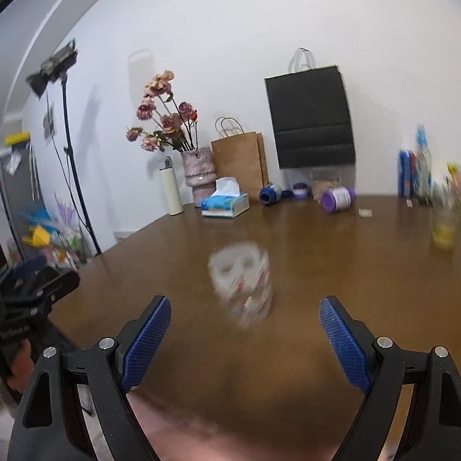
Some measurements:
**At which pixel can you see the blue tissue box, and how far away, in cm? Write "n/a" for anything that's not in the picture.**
(x=226, y=204), 69.3 centimetres

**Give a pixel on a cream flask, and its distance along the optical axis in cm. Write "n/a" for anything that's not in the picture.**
(x=172, y=190), 84.1 centimetres

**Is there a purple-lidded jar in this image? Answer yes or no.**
yes

